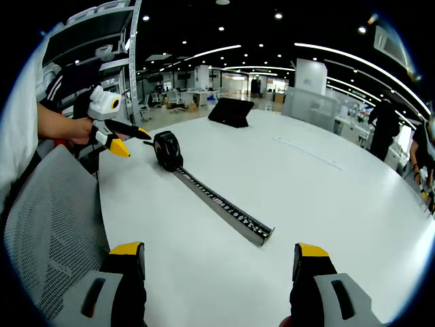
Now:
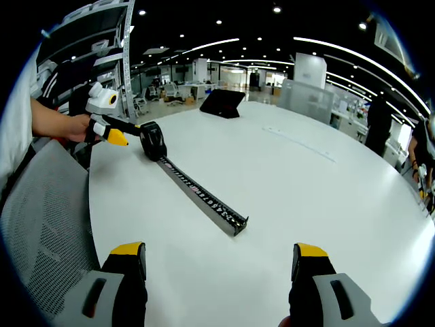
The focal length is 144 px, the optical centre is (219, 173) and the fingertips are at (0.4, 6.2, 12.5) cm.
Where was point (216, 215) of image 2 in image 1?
[243, 227]
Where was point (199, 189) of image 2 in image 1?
[223, 201]
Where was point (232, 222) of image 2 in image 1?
[259, 233]
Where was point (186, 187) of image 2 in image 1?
[209, 199]
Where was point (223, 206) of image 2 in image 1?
[248, 217]
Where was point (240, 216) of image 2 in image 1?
[266, 226]
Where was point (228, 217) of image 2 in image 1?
[254, 228]
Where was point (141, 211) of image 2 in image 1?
[162, 224]
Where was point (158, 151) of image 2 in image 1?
[174, 161]
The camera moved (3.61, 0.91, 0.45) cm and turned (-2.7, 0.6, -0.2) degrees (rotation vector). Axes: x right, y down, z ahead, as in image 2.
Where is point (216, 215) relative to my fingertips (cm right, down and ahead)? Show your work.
In image 1: (243, 227)
Lens distortion: small
Without the rotation = (243, 227) rotated by (2.7, -0.6, 0.2) degrees = (241, 219)
Shift in x = 241 - 216 = 25 px
Pixels from centre = 241 - 219 = 22 px
Depth = (focal length * move right - pixels from centre * move ahead) / shift = (144 * 3.61 - 22 * 0.45) / 25 = (519.84 - 9.9) / 25 = 509.94 / 25 = 20.4 cm
Right of the camera: about -0.4 cm
Down from the camera: about 6.2 cm
From the fingertips = (right, down, depth) - fingertips = (-0.4, 6.2, 20.4) - (0.4, 6.2, 12.5) = (-0.8, 0.0, 7.9) cm
Between the fingers? no
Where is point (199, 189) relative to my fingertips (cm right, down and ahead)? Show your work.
In image 1: (223, 201)
Lens distortion: small
Without the rotation = (223, 201) rotated by (2.7, -0.6, 0.2) degrees = (221, 194)
Shift in x = 221 - 199 = 22 px
Pixels from centre = 221 - 219 = 2 px
Depth = (focal length * move right - pixels from centre * move ahead) / shift = (144 * 3.61 - 2 * 0.45) / 22 = (519.84 - 0.9) / 22 = 518.94 / 22 = 23.6 cm
Right of the camera = (x - centre x) * depth / focal length = (199 - 219) * 23.6 / 144 = -3.3 cm
Down from the camera = (y - centre y) * depth / focal length = (189 - 173) * 23.6 / 144 = 2.6 cm
From the fingertips = (right, down, depth) - fingertips = (-3.3, 2.6, 23.6) - (0.4, 6.2, 12.5) = (-3.7, -3.6, 11.1) cm
Between the fingers? no
